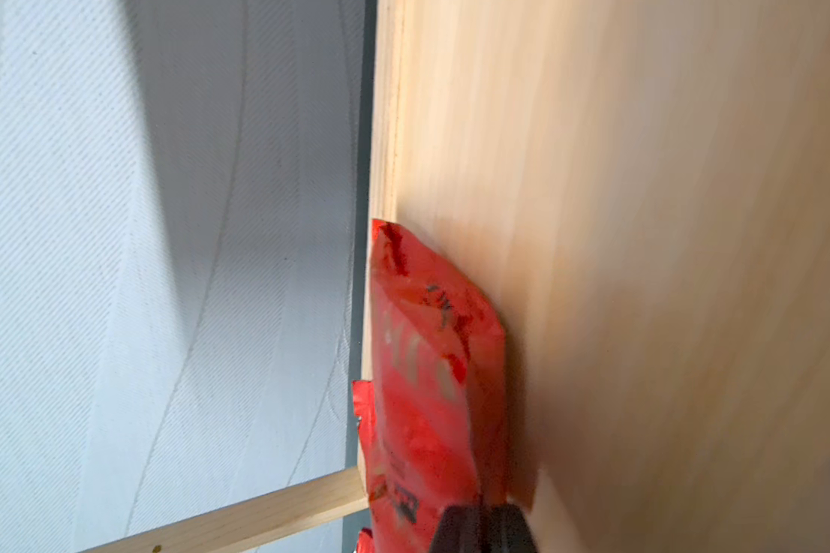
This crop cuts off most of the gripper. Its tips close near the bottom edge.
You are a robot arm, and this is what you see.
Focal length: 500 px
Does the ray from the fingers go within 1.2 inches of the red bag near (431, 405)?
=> Yep
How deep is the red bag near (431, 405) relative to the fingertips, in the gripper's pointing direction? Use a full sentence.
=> Moving straight along its axis, the tool tip reaches the level of the red bag near (431, 405) after 1.9 centimetres.
